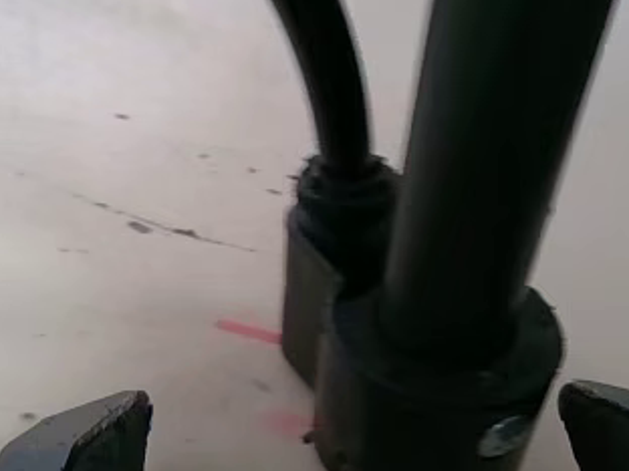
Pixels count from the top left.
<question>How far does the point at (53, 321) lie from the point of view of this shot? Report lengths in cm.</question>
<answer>11.7</answer>
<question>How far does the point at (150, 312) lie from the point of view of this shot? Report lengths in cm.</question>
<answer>12.3</answer>
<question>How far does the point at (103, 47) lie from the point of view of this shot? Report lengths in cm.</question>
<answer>19.0</answer>
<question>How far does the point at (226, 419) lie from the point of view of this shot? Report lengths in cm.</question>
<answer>11.1</answer>
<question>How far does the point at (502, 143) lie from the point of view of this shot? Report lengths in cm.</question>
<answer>7.1</answer>
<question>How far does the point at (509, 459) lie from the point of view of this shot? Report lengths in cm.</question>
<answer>9.3</answer>
